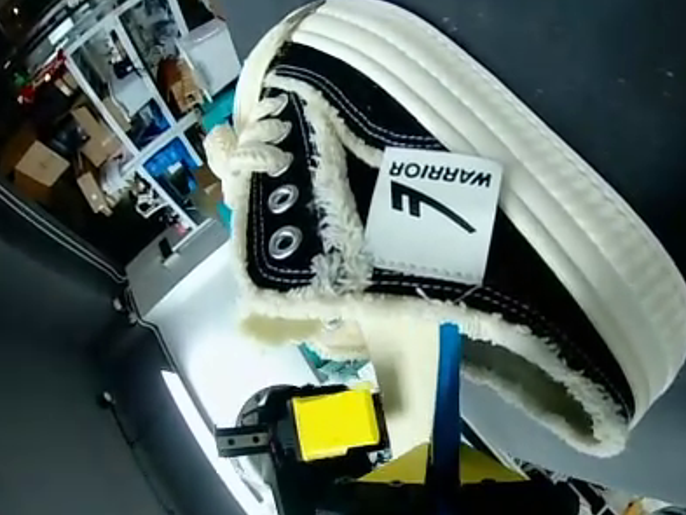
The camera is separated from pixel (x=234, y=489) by 89 in.
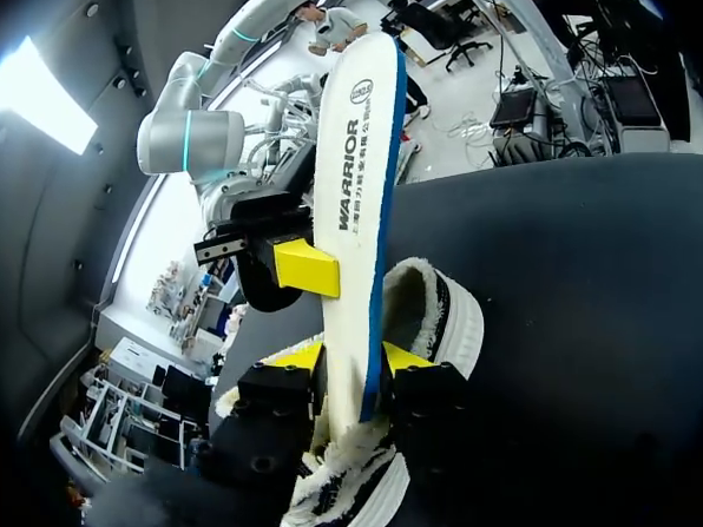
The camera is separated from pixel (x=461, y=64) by 80 in.
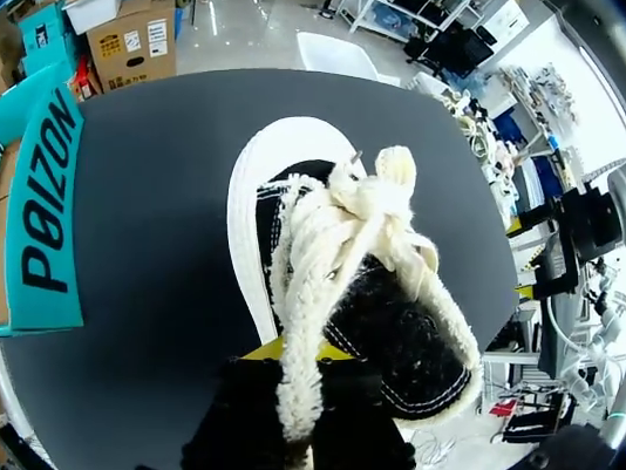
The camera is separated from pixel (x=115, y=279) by 9 in.
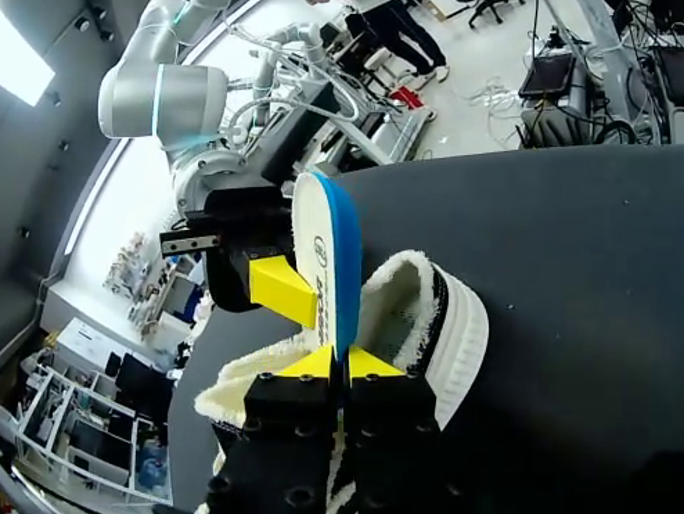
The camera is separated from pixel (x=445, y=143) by 63 in.
